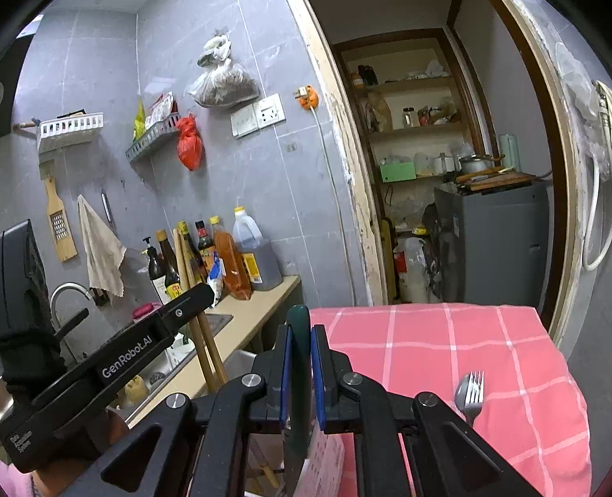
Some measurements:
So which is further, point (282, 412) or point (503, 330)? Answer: point (503, 330)
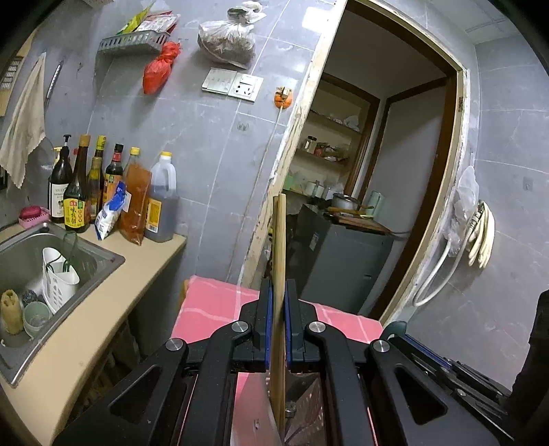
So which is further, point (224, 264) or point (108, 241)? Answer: point (224, 264)
